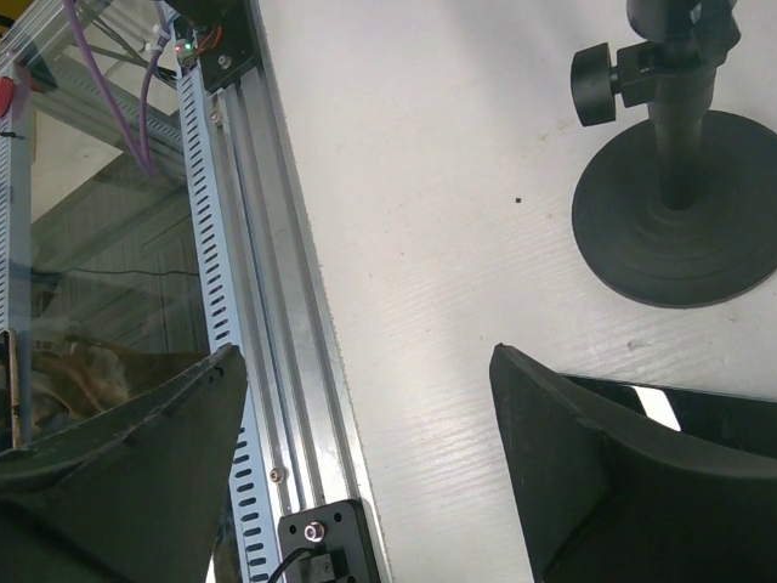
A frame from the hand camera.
fingertips to the black stand at pixel (692, 188) along approach axis ... 13.3 centimeters
L/R offset to the black stand at pixel (692, 188) ... right by 16.6 centimeters
